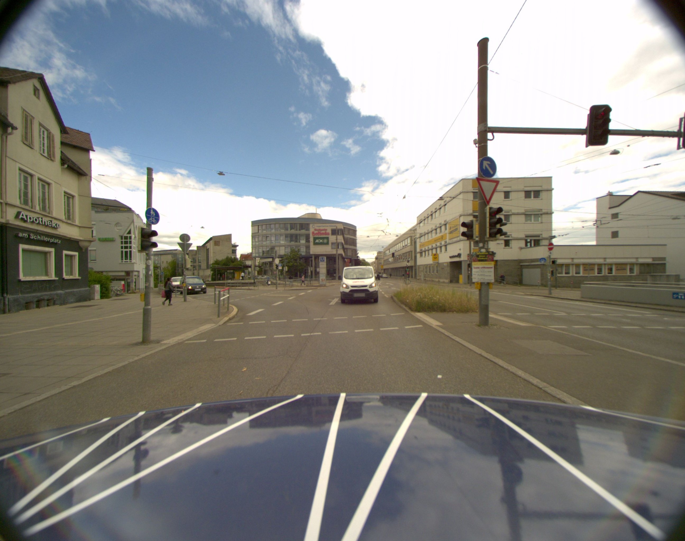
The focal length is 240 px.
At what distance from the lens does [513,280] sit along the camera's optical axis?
111ft

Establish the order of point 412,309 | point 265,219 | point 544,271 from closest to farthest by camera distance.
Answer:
point 412,309
point 544,271
point 265,219

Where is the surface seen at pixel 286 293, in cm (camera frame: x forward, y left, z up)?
(2121, 508, -176)

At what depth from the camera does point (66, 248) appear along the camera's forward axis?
1542cm

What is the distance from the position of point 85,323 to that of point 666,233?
61.6 metres

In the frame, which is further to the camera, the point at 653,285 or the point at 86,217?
the point at 86,217

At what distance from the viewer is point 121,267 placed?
3009 cm

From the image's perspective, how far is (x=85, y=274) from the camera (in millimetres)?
17425

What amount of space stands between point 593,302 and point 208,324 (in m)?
19.4

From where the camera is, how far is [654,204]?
35.4 metres

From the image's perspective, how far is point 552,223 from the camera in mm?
33527

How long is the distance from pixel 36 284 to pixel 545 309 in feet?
83.8

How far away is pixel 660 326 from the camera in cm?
736

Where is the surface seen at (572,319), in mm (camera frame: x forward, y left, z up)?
(8329, -7900, -1613)

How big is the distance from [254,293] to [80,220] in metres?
12.7

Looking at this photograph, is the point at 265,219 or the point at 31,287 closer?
the point at 31,287

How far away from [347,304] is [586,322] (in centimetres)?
923

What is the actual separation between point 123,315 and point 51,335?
391 cm

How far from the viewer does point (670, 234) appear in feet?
111

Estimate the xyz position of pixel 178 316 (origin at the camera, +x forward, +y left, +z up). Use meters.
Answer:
(10.13, 6.96, -1.82)

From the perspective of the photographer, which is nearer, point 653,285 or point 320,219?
point 653,285

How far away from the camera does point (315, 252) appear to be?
2430 inches

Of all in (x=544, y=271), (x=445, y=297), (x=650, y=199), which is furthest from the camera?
(x=650, y=199)
